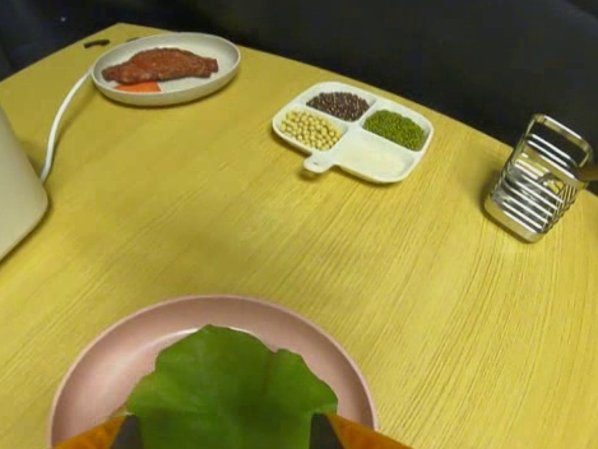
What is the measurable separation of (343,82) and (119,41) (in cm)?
40.3

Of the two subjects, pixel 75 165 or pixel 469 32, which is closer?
pixel 75 165

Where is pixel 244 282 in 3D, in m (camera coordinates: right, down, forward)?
(-0.042, 0.051, 0.318)

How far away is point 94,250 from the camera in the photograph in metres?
0.322

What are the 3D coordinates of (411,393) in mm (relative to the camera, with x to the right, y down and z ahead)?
(84, 133, 266)

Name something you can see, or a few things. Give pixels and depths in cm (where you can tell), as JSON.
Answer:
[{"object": "counter", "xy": [486, 319], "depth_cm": 31.3}, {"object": "lettuce", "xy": [228, 434]}, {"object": "plate", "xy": [91, 396], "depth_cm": 22.1}]

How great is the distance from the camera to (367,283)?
12.91 inches

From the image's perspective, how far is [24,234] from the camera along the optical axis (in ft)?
1.012

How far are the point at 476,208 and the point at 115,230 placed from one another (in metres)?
0.347

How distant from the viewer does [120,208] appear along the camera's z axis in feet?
1.172

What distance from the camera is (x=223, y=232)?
13.76 inches

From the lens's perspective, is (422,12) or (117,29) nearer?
(422,12)

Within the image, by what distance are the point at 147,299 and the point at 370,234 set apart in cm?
19.7

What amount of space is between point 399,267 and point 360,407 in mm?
146

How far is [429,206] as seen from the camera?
0.395m

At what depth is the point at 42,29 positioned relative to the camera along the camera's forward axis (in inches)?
30.06

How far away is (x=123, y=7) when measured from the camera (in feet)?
2.252

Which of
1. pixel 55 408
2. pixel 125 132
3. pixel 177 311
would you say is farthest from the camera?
pixel 125 132
